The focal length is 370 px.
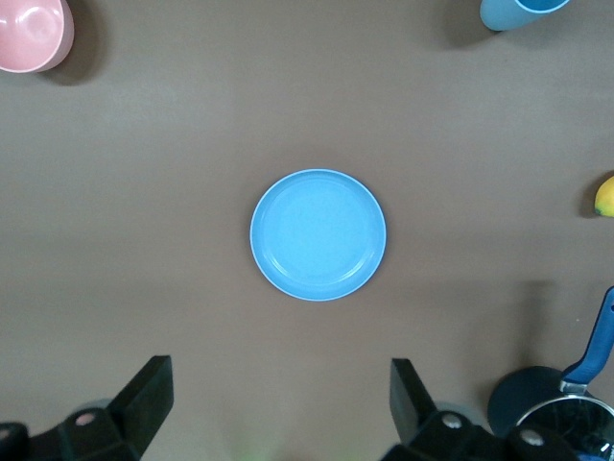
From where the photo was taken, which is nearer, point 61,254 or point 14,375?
point 61,254

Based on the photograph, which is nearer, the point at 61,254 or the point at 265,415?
the point at 61,254

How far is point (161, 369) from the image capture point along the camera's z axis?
138mm

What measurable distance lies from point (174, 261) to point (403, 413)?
522 mm

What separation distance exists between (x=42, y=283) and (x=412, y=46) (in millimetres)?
678

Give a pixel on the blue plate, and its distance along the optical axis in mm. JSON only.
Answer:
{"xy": [318, 235], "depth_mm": 563}

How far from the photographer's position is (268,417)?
0.642 metres

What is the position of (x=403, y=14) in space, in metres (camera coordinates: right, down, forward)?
(0.128, -0.294, 0.500)

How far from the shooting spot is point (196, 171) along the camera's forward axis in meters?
0.555

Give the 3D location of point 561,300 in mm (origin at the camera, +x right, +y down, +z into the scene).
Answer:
(396, 107, 578)

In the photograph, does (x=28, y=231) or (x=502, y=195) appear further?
(x=28, y=231)

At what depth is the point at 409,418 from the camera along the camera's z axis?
0.391ft

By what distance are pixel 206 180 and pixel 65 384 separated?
447mm

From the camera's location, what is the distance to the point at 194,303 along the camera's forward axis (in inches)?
23.64

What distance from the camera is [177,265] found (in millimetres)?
588

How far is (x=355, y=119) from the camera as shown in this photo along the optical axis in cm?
53.1

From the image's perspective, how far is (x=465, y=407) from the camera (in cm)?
62.5

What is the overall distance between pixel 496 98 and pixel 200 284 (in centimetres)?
52.0
